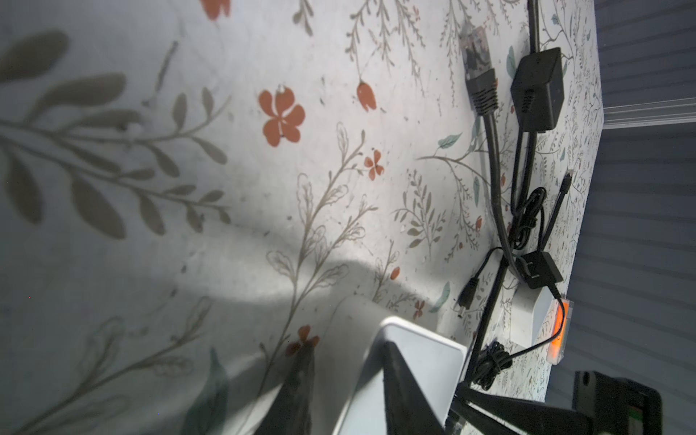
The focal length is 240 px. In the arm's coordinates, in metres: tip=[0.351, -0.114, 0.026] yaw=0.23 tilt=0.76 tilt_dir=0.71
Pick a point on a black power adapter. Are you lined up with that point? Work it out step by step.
Black power adapter: at (537, 83)
Where the gripper would land if lowered vertically: (346, 358)
Offset right in the image ~ 0.183 m
Offset up in the image ~ 0.133 m
Image right, in the arm's axes = (cos(yaw), sin(yaw)) = (cos(0.23), sin(0.23)) = (0.974, 0.228)
Image up, in the arm's axes = (-sin(yaw), cos(yaw)) = (-0.228, 0.974)
Move = offset right * image right + offset up * image up = 0.183 * (0.974, 0.228) + 0.133 * (-0.228, 0.974) = (0.148, 0.171) m
Target = tip + move = (0.351, -0.114) + (0.148, 0.171) = (0.499, 0.057) m
Length of the move = sqrt(0.148**2 + 0.171**2) = 0.226 m
Lined up (within 0.02 m)? 0.226 >= 0.02, so no
